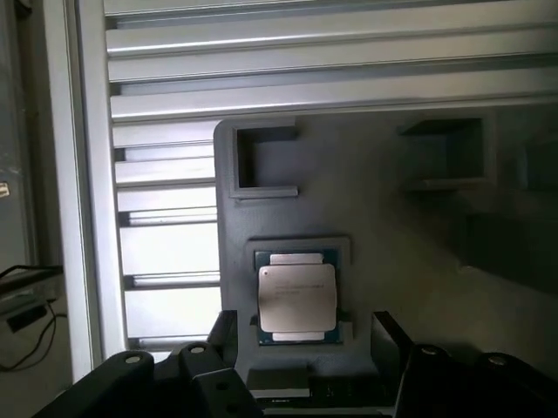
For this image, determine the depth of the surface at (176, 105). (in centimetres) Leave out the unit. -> 20.4
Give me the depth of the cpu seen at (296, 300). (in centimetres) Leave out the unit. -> 18.3
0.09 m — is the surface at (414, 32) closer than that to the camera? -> Nope
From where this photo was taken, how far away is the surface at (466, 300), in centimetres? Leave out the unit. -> 19.6
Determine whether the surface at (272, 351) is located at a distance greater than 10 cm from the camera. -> Yep
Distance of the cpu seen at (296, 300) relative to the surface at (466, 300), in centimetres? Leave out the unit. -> 10.0
